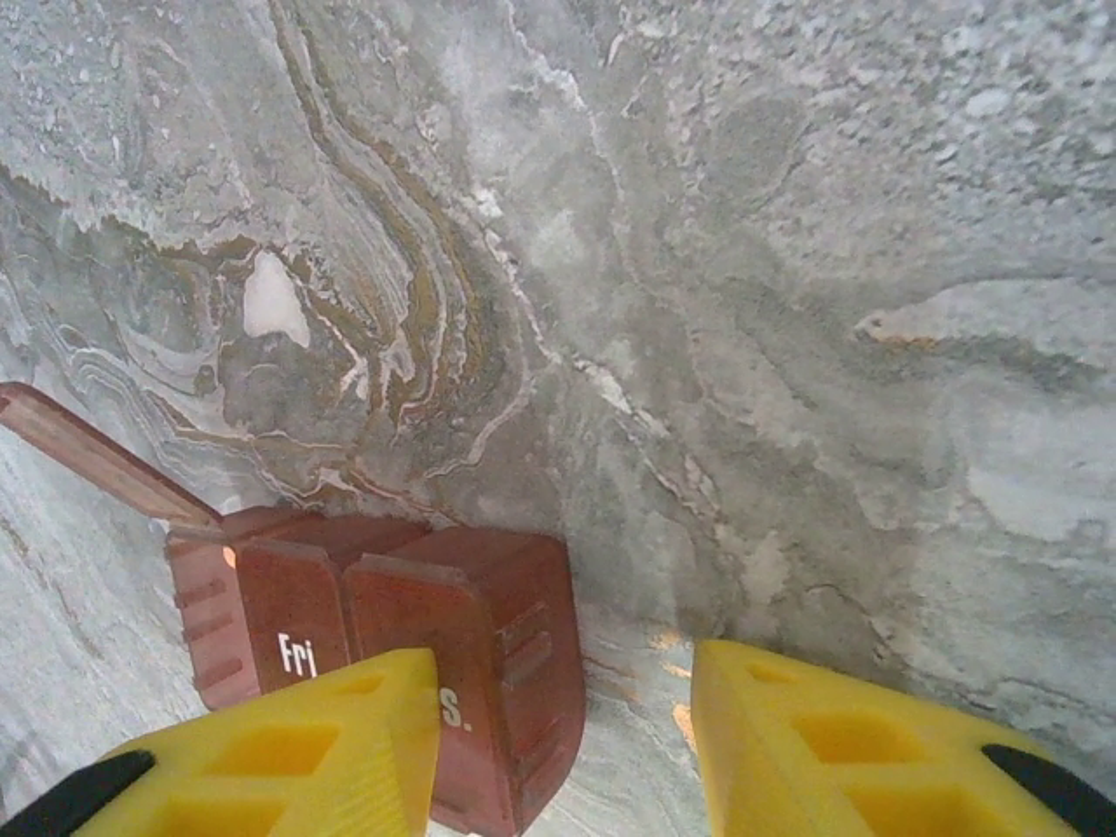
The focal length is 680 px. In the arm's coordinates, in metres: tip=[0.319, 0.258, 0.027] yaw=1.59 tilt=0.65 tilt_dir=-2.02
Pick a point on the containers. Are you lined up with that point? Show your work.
Containers: at (401, 637)
Going straight down, the gripper lands at: (614, 639)
Offset right in the picture: about -0.022 m
Offset up in the picture: about 0.004 m
Picture right, in the arm's axes = (cos(yaw), sin(yaw)) = (cos(1.59), sin(1.59)) = (-0.019, 1.000)
Picture up, in the arm's axes = (-sin(yaw), cos(yaw)) = (-1.000, -0.019)
Move = offset right * picture right + offset up * picture up = -0.022 * (-0.019, 1.000) + 0.004 * (-1.000, -0.019) = (-0.004, -0.022) m
New position = tip + move = (0.319, 0.258) + (-0.004, -0.022) = (0.315, 0.236) m
Distance to move = sqrt((-0.004)^2 + (-0.022)^2) = 0.022 m
Lined up (within 0.02 m)? 0.022 >= 0.02, so no
